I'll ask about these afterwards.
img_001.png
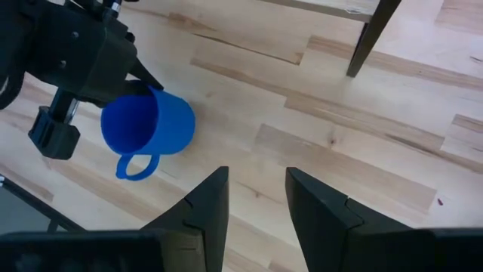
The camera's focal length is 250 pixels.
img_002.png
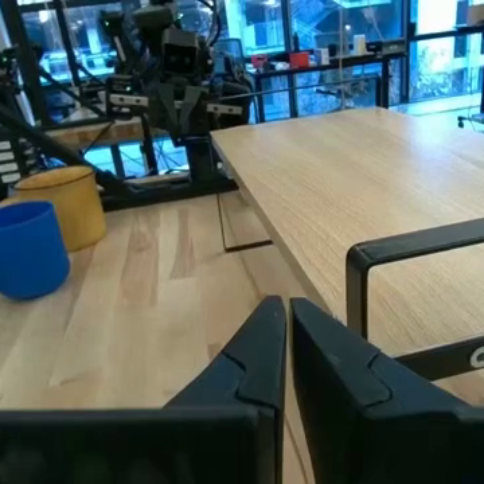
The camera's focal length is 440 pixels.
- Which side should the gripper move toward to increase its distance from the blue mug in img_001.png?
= right
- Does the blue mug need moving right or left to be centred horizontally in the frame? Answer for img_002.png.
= right
